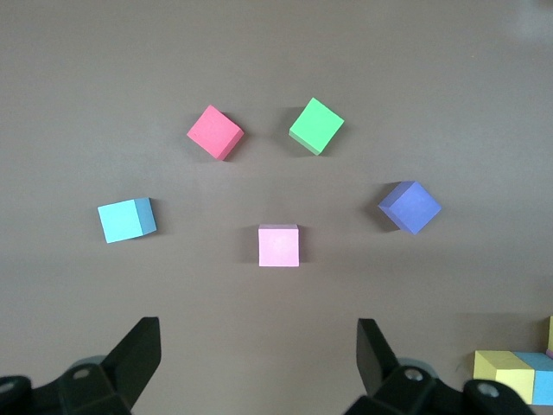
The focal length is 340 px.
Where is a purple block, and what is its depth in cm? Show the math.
Location: (409, 205)
Opposite edges: (393, 189), (427, 223)
Span in the image = sqrt((427 - 393)^2 + (223 - 189)^2) = 48 px
Actual span: about 7.6 cm
Depth = focal length * actual span / span in the image = 340 * 7.6 / 48 = 53.8 cm
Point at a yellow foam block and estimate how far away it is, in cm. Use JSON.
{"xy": [499, 367], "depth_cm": 55.2}
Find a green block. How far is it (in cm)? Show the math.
Location: (317, 124)
Opposite edges: (302, 144), (328, 109)
Span in the image = sqrt((328 - 302)^2 + (144 - 109)^2) = 44 px
Actual span: about 6.4 cm
Depth = focal length * actual span / span in the image = 340 * 6.4 / 44 = 49.5 cm
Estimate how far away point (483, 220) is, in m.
0.58
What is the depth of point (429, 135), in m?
0.57
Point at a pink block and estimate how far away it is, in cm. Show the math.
Location: (213, 131)
Opposite edges: (203, 148), (227, 118)
Span in the image = sqrt((227 - 203)^2 + (148 - 118)^2) = 38 px
Actual span: about 5.8 cm
Depth = focal length * actual span / span in the image = 340 * 5.8 / 38 = 51.9 cm
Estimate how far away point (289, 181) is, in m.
0.58
